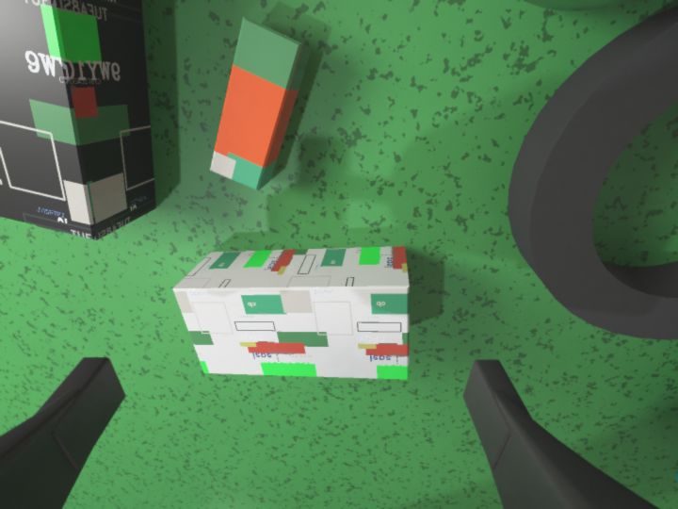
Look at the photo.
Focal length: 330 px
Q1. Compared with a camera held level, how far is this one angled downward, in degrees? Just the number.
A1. 62

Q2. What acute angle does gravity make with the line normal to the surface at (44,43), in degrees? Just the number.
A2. 0

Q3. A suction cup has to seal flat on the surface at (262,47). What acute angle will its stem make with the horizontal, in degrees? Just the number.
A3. 90

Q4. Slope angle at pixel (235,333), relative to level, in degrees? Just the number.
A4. 0

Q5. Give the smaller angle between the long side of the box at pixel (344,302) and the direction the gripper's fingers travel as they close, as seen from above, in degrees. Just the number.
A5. 7

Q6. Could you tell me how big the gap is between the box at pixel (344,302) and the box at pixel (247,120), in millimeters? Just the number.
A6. 34

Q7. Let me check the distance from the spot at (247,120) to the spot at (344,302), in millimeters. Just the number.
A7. 75

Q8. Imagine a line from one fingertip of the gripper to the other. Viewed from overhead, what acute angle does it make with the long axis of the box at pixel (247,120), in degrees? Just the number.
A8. 69

